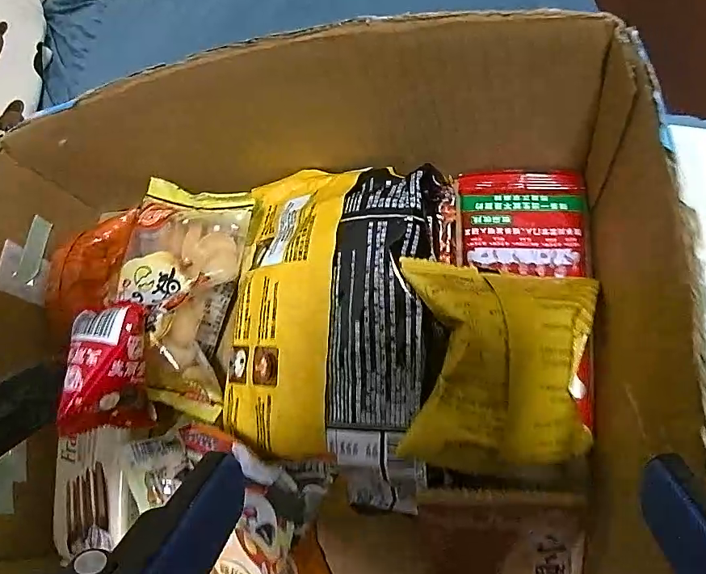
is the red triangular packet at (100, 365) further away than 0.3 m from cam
No.
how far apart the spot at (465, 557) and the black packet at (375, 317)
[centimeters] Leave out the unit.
10
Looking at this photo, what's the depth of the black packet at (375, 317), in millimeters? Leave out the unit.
199
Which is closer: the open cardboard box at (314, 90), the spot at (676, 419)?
spot at (676, 419)
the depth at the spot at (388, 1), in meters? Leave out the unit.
0.79
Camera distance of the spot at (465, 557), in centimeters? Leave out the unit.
17
